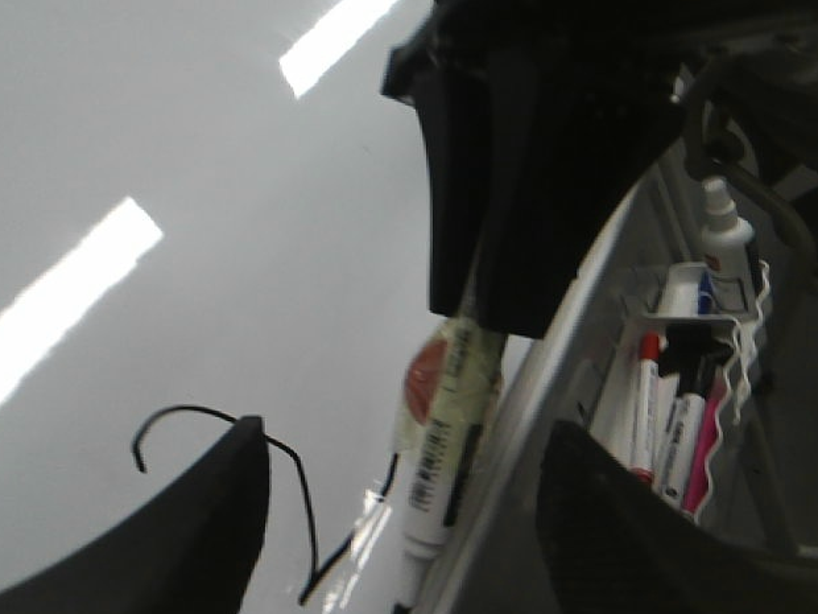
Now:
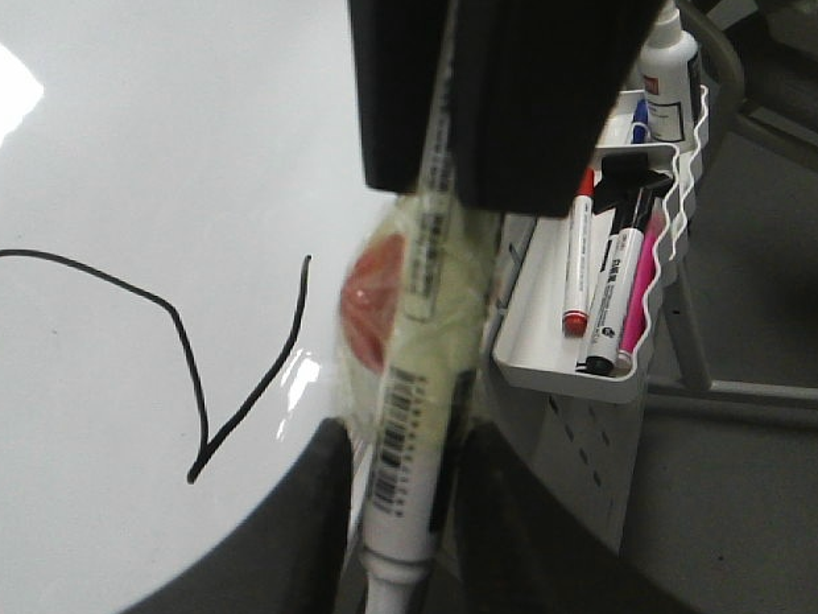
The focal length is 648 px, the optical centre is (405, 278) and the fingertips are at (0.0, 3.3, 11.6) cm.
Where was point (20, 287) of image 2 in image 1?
[189, 436]
